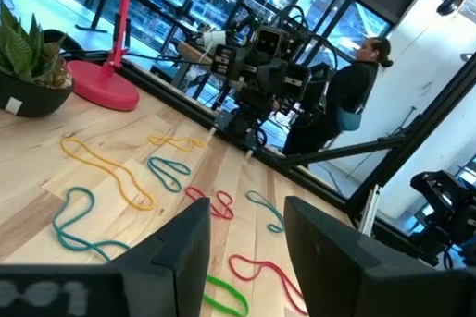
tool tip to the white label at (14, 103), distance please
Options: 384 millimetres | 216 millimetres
384 millimetres
